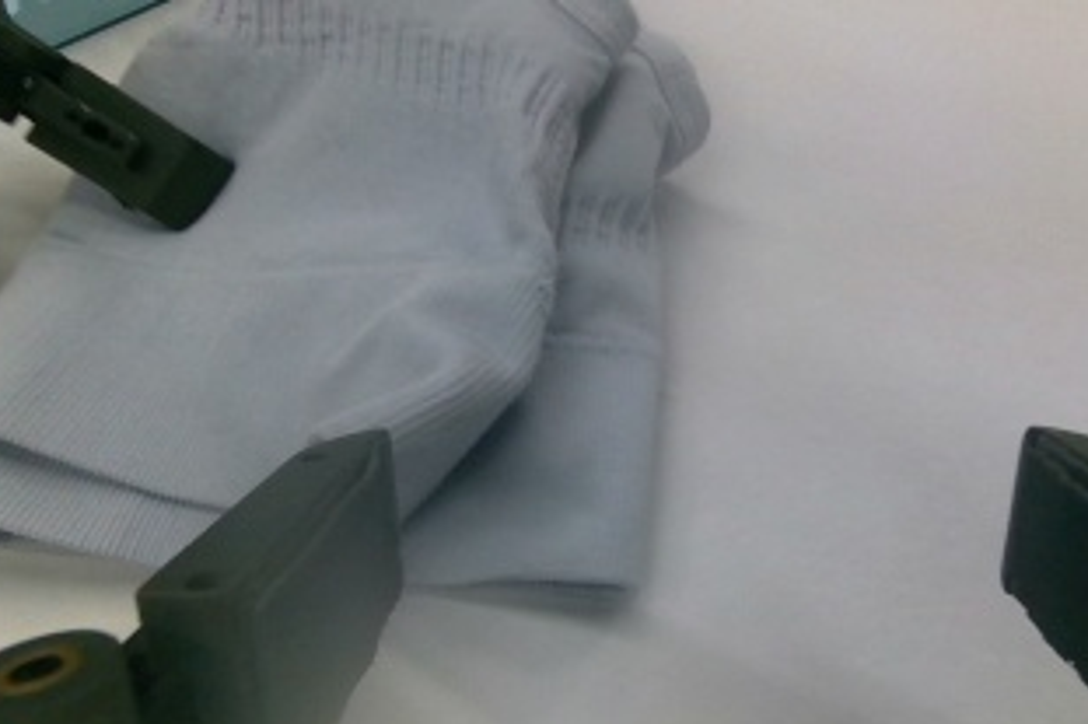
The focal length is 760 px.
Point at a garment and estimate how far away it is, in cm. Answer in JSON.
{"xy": [418, 316], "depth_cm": 15.0}
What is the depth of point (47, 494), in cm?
14.7
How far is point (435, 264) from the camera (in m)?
0.17
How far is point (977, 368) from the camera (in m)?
0.17
